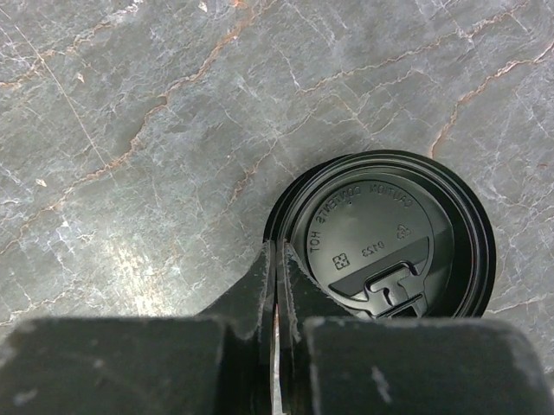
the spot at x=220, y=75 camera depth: 19 cm.
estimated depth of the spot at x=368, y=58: 20 cm.
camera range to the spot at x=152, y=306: 20 cm.
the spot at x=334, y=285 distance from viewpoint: 18 cm.
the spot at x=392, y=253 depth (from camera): 18 cm.
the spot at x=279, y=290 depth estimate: 10 cm.
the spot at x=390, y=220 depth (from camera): 18 cm.
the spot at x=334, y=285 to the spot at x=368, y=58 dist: 12 cm.
